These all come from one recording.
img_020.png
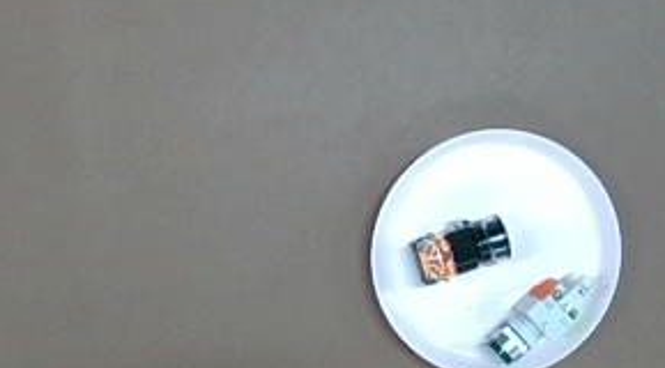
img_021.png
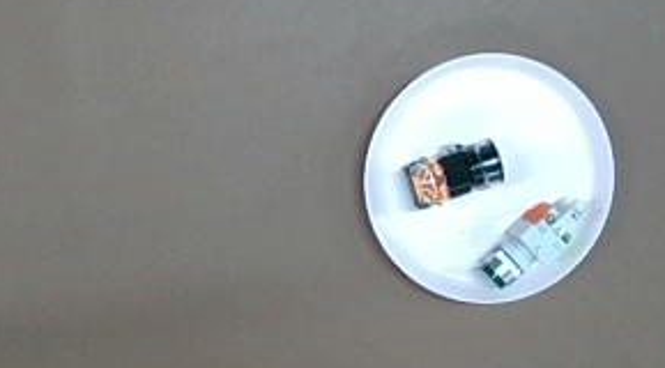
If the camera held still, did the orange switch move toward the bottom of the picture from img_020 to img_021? no
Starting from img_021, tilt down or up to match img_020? up
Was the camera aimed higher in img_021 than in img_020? no
